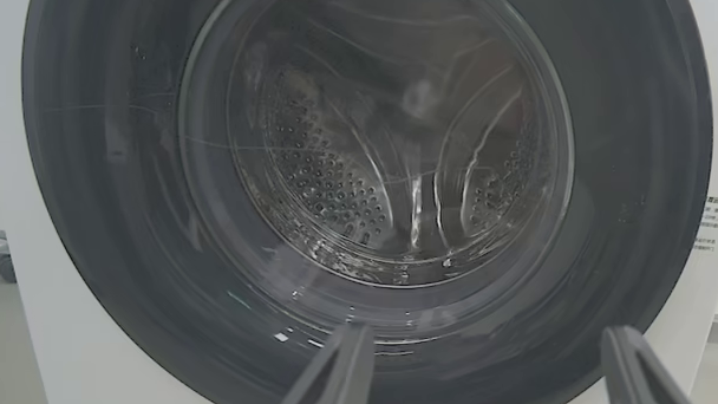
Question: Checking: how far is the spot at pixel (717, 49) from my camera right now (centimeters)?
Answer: 36.2 centimeters

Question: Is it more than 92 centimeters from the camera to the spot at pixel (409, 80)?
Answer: no

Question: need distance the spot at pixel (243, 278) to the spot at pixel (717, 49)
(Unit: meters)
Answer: 0.384 meters

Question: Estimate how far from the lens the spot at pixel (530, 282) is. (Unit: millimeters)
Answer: 427 millimeters

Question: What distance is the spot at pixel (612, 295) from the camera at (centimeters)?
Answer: 39.0 centimeters

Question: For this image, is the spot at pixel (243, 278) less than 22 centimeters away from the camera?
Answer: no

